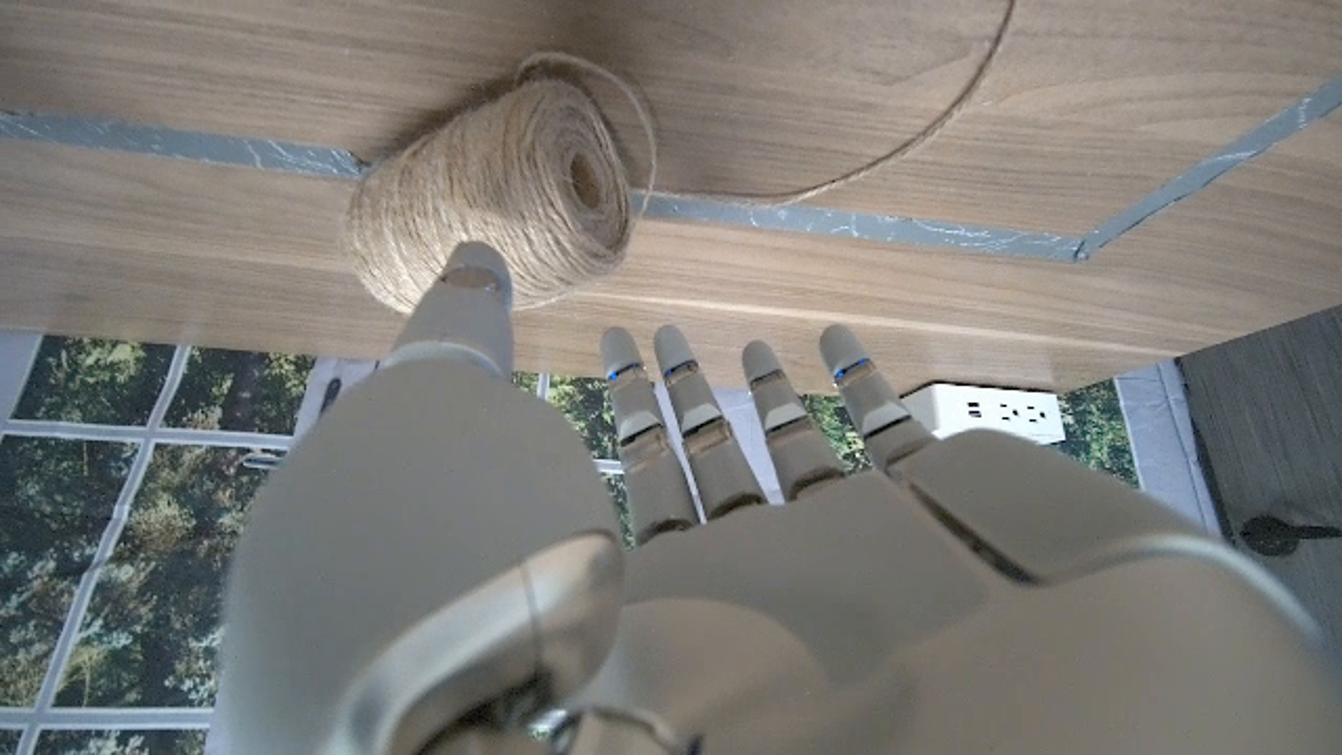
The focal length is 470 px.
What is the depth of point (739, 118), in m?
0.19
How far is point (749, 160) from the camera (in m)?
0.21
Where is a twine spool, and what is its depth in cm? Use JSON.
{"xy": [510, 181], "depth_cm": 15.5}
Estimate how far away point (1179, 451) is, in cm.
53.0
